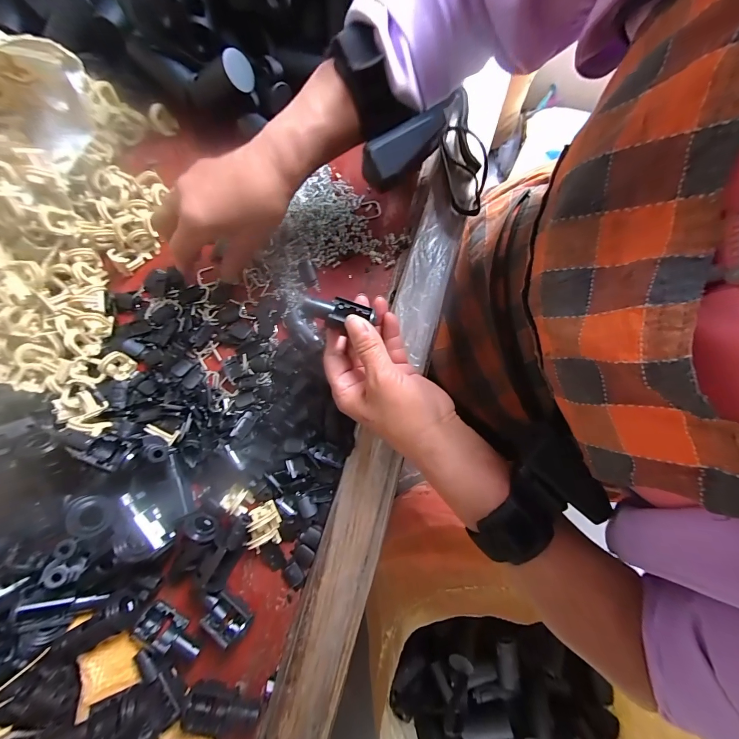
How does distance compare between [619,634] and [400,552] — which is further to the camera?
[400,552]

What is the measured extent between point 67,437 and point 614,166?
37.0 cm

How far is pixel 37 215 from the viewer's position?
0.924 feet

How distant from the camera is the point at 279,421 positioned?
0.896 ft

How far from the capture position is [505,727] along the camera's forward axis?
0.416 meters

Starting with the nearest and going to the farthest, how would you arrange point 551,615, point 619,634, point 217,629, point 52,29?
point 619,634, point 551,615, point 217,629, point 52,29

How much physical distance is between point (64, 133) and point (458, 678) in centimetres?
73.1

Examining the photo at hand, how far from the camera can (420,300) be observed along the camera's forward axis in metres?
0.285

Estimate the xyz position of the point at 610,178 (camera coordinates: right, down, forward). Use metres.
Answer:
(0.109, -0.087, 0.148)

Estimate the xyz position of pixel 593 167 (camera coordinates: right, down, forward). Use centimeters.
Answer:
(10.4, -9.4, 15.2)

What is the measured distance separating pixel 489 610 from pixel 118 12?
0.614 metres

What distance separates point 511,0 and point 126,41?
0.339 m

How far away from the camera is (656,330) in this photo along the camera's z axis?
13.0 centimetres

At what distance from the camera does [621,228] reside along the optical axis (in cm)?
15.3

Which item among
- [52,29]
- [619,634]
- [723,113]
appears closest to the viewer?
[723,113]

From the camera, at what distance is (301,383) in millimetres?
280

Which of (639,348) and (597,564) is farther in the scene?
(597,564)

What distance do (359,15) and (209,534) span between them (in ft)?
1.234

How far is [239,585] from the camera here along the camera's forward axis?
0.268 m

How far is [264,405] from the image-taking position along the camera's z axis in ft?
0.933

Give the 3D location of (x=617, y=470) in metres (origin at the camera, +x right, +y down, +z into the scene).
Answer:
(0.123, 0.050, 0.162)

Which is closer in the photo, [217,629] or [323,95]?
[323,95]

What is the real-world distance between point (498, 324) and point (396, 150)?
16.1 centimetres
